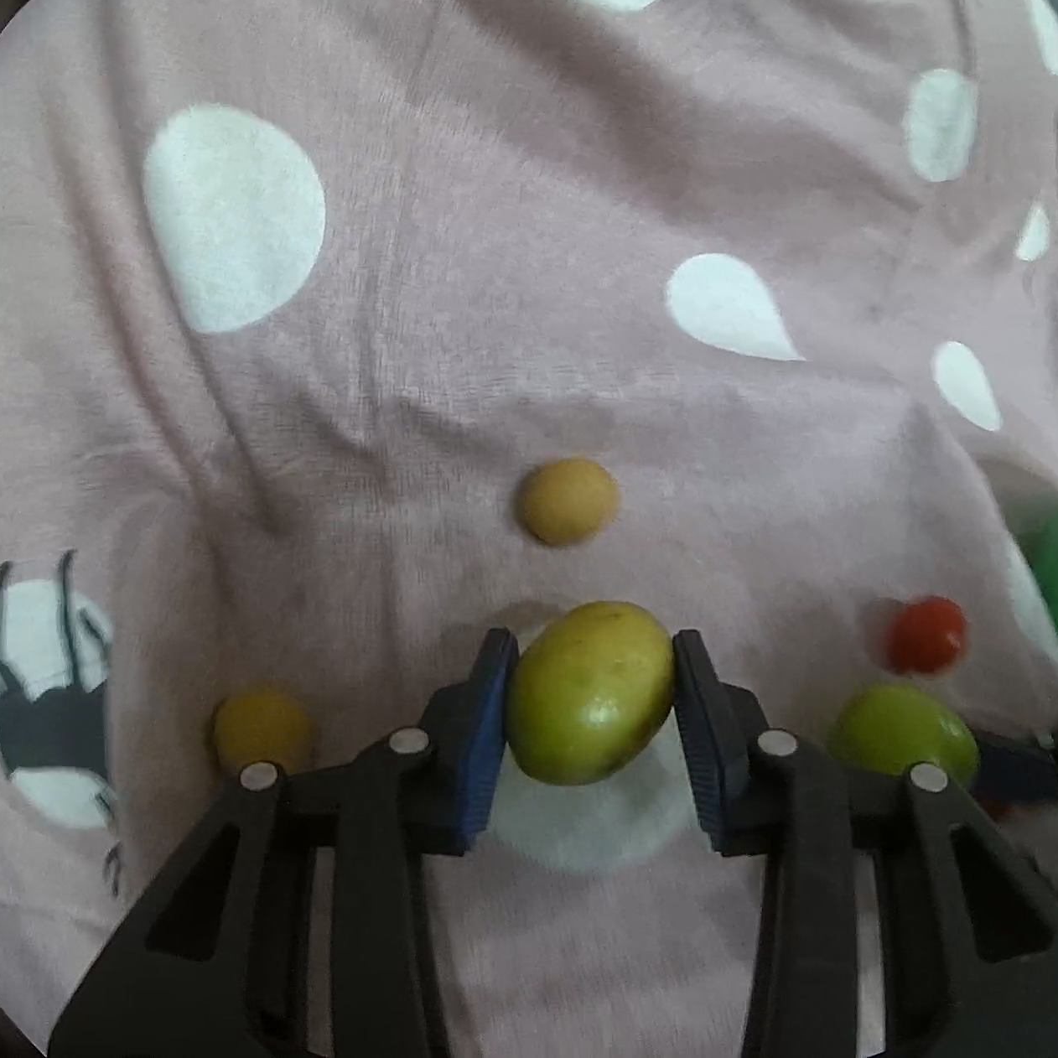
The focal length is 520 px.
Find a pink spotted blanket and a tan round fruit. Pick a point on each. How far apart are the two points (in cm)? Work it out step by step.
Pink spotted blanket: pixel (516, 262), depth ≈ 15.4 cm
Tan round fruit: pixel (567, 501), depth ≈ 14.2 cm
Difference in the image plane ≈ 8.2 cm
Depth difference = 15.4 − 14.2 = 1.2 cm
Distance = √(difference in the image plane² + depth difference²) = √(8.2² + 1.2²) = 8.3 cm
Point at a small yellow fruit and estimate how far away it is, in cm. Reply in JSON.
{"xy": [264, 729], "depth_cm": 9.3}
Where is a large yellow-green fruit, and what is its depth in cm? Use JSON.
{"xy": [591, 694], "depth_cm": 9.3}
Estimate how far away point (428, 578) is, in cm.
14.2
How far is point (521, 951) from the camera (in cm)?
9.2
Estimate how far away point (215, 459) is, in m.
0.111
